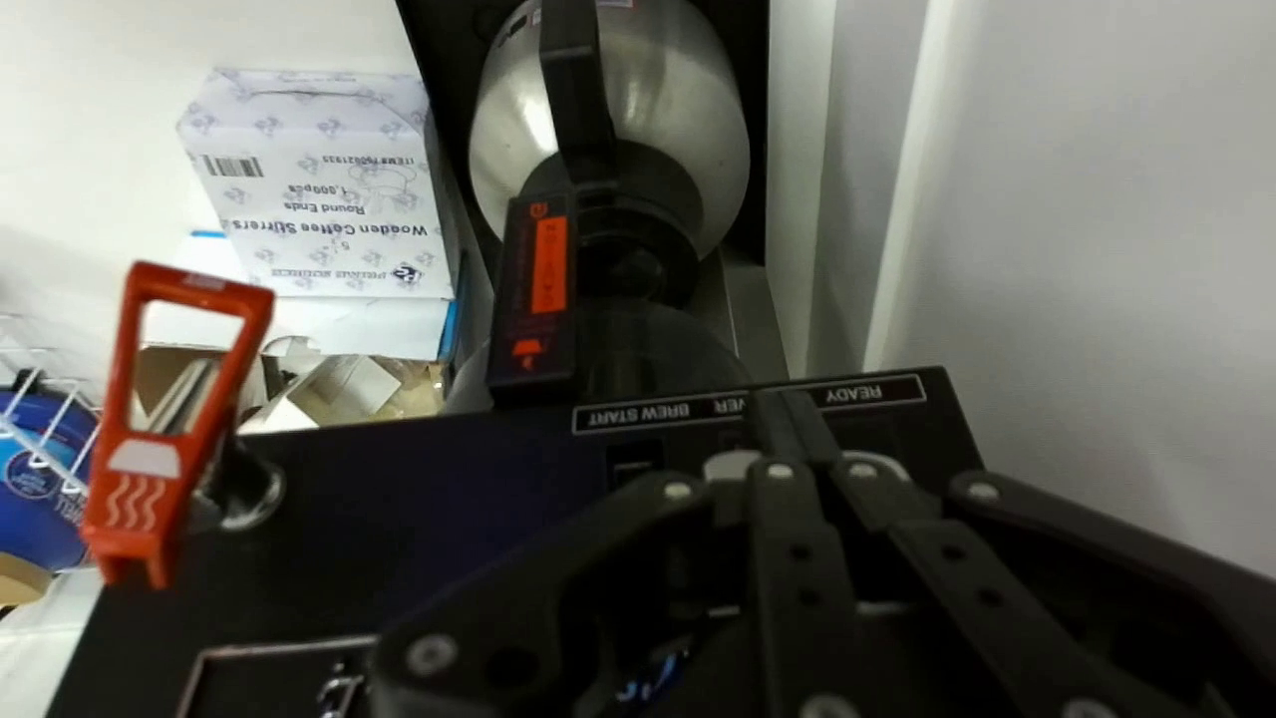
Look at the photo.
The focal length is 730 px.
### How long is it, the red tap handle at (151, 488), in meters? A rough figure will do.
0.06 meters.

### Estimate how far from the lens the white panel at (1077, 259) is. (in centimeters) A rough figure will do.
25 centimeters.

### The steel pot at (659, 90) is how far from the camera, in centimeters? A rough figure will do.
39 centimeters.

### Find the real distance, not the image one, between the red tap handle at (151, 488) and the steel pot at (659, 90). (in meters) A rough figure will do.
0.32 meters.

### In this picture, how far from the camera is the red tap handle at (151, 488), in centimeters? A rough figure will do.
14 centimeters.

